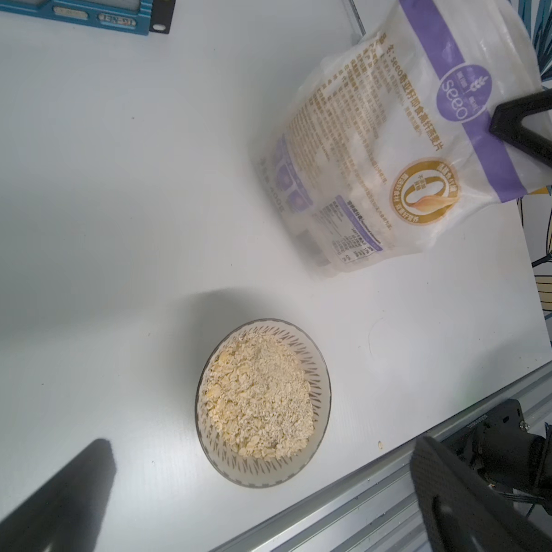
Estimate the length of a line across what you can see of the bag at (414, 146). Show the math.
Real span ≈ 13.8 cm
Edges: (361, 42), (455, 224)
Span in pixels = √((455 − 361)² + (224 − 42)²) = 205 px
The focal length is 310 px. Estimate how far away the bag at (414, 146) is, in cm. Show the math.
Distance = focal length × real span / span in pixels = 310 × 13.8 / 205 = 20.9 cm
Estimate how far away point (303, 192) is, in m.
0.278
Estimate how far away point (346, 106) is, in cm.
22.9
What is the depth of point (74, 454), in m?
0.225
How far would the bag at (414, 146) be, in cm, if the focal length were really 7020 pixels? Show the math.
Distance = focal length × real span / span in pixels = 7020 × 13.8 / 205 = 472.6 cm
